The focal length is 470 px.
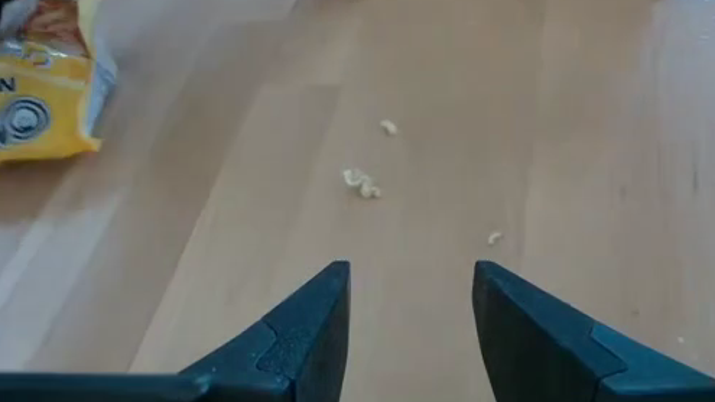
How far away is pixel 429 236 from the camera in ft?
0.59

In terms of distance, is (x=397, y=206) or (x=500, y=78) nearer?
(x=397, y=206)

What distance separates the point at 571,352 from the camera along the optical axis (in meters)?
0.06

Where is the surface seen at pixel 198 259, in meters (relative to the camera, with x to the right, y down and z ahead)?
(-0.067, 0.025, 0.200)

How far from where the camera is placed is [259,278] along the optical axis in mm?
189

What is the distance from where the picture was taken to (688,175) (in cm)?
16.7

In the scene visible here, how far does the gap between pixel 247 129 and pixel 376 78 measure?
6.8cm

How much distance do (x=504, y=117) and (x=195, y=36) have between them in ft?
0.63

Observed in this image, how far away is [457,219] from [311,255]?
0.195 feet

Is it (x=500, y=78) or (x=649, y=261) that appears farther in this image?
(x=500, y=78)

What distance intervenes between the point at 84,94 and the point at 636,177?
0.854 feet

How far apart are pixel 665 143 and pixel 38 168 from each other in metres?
0.30

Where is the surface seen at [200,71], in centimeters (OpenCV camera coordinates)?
(-8.9, -7.3, 26.4)

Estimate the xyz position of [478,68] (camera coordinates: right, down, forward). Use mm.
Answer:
(57, -62, 216)

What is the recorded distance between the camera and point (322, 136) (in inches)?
8.59

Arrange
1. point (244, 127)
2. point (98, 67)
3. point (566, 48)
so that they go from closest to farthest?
1. point (566, 48)
2. point (244, 127)
3. point (98, 67)

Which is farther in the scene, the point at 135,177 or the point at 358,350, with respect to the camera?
the point at 135,177

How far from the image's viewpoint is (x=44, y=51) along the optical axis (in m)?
0.24

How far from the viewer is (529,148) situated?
0.19m

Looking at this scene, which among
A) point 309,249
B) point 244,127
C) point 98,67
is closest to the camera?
point 309,249

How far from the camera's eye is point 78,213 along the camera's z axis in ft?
0.76

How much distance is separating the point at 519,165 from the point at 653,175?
0.05 metres

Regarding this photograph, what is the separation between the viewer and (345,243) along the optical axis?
0.614ft
